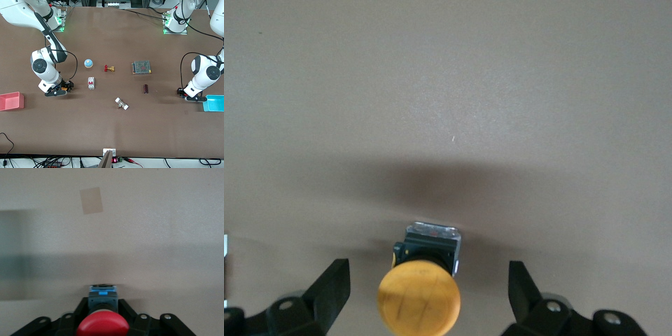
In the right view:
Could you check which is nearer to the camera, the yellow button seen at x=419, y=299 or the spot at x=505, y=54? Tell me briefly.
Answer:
The yellow button seen at x=419, y=299 is nearer.
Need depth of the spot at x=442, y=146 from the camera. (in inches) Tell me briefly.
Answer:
Looks like 7.6 inches.
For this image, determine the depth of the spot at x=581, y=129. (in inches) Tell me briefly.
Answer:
7.5 inches or so.
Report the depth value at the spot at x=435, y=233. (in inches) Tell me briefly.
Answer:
Somewhere near 7.2 inches.
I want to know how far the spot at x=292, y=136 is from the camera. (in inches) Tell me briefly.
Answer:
The camera is 7.7 inches from the spot at x=292, y=136.
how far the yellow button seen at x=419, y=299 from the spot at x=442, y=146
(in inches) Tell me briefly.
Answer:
4.1 inches
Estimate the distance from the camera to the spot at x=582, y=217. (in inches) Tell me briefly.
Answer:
Approximately 7.7 inches.
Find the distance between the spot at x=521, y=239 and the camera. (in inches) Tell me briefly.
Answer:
I'd say 7.8 inches.
